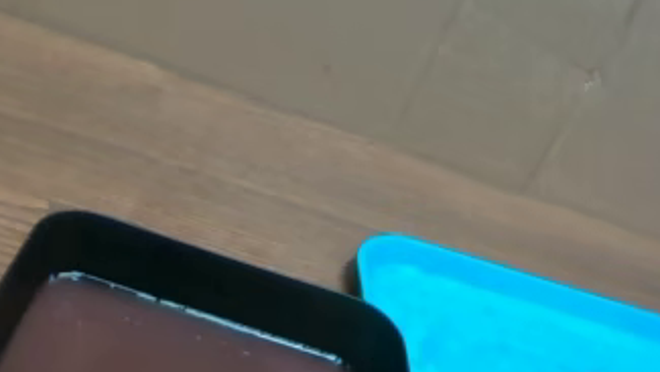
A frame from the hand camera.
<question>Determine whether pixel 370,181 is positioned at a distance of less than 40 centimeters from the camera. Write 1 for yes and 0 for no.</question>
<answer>0</answer>
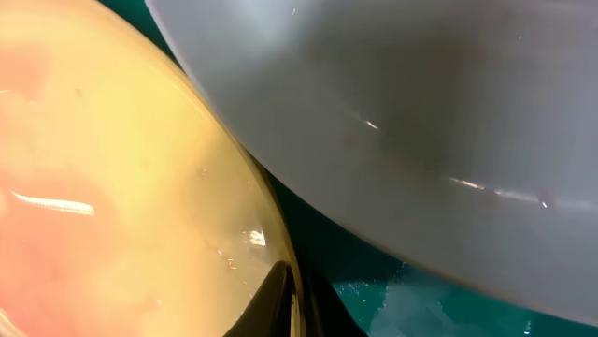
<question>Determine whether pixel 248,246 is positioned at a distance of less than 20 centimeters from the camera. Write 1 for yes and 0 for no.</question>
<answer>1</answer>
